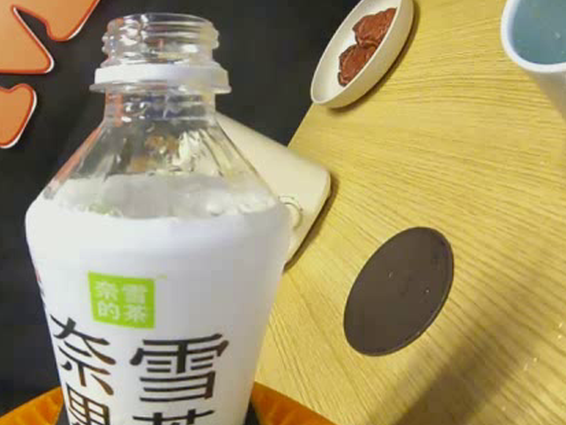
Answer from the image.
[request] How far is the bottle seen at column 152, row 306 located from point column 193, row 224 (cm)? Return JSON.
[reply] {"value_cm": 1.9}
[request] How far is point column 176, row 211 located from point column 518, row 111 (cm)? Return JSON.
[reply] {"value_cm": 28.8}
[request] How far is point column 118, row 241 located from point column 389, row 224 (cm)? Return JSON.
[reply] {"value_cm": 30.7}
